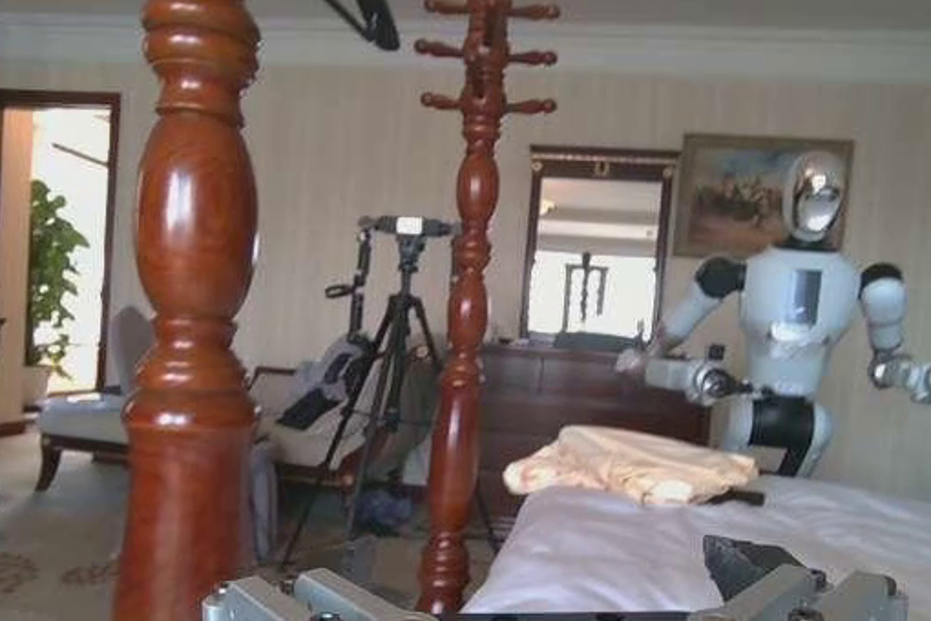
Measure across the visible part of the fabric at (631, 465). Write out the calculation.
Real span ≈ 47.7 cm
Endpoints: (527, 458), (755, 474)
Span in pixels = sqrt((755 - 527)^2 + (474 - 458)^2) = 229 px
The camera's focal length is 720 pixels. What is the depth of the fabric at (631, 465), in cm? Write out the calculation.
Depth = focal length * real span / span in pixels = 720 * 47.7 / 229 = 150.0 cm
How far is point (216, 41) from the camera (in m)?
0.465
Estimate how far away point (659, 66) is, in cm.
357.5
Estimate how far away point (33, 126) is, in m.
4.331
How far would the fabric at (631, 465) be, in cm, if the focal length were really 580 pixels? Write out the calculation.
Depth = focal length * real span / span in pixels = 580 * 47.7 / 229 = 120.8 cm
